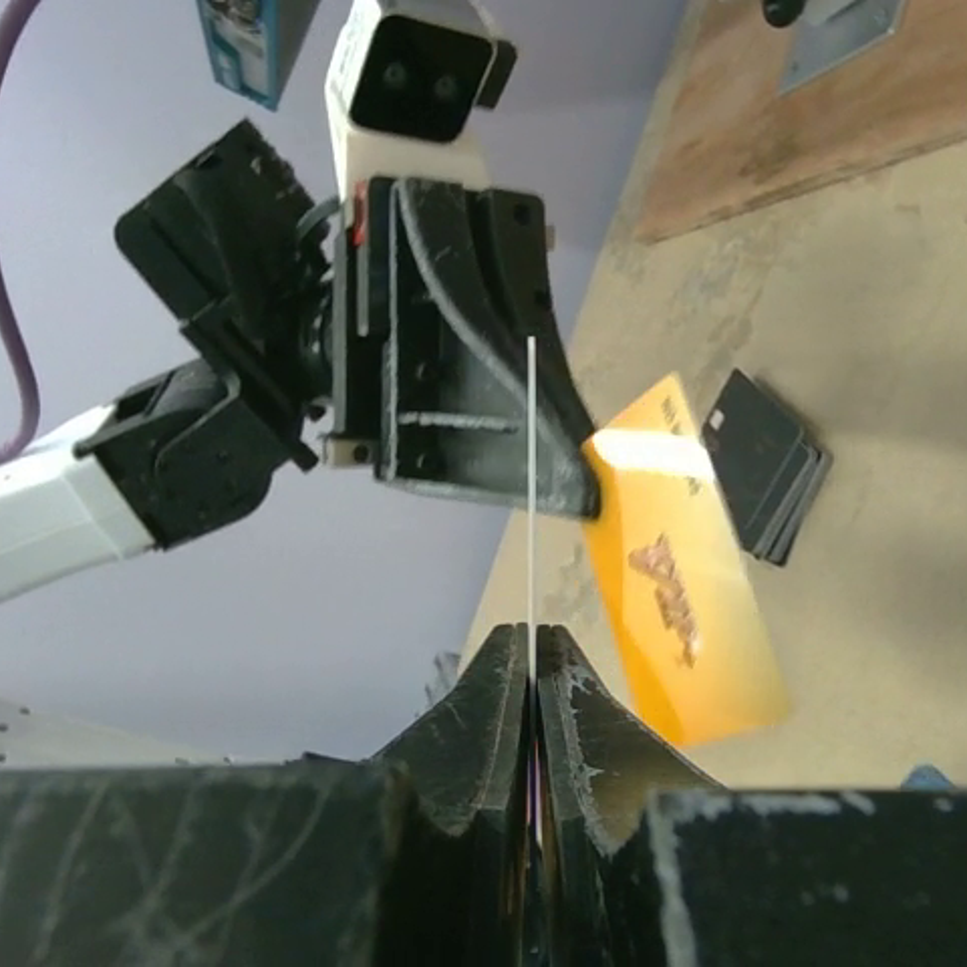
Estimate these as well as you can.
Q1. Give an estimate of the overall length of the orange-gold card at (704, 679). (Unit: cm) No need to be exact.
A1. 8

